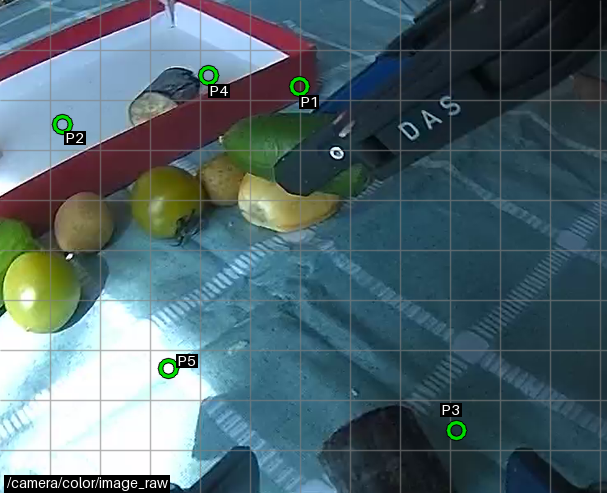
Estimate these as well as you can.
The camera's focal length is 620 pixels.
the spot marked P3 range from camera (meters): 0.21
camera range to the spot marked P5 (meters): 0.23
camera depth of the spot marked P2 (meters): 0.39
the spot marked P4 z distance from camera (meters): 0.42
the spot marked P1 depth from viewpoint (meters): 0.38
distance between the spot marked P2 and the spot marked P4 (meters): 0.11
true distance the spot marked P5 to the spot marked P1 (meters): 0.22
